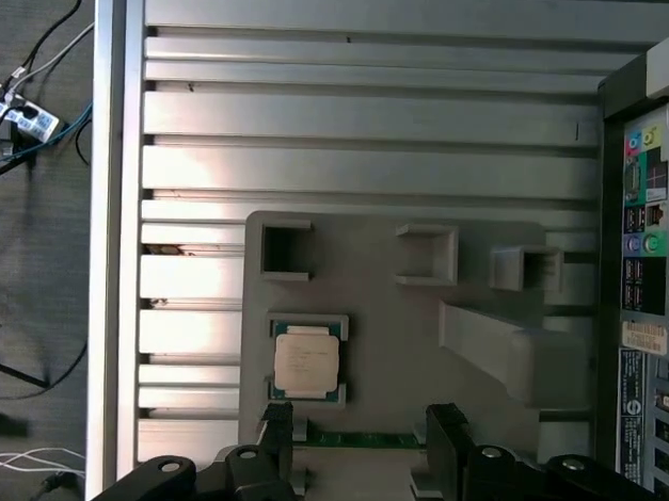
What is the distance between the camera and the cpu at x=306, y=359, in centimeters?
28 cm.
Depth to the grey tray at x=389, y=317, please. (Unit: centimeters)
Estimated at 30 cm.
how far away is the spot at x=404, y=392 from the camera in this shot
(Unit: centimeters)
I'd estimate 30 cm.
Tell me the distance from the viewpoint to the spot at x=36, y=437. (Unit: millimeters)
Maybe 1114 mm.
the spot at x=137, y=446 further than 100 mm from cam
Yes.
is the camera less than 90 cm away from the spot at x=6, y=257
No.
